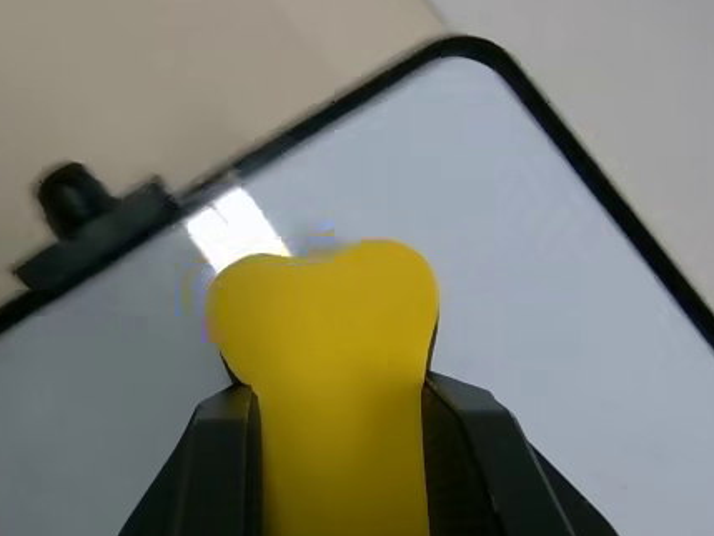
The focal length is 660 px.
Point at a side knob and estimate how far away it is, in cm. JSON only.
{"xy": [75, 198], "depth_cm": 11.9}
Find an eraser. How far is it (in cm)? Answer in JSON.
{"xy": [332, 445], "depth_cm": 9.4}
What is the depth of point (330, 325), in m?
0.097
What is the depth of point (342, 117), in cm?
13.1
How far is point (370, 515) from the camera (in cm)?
9.2
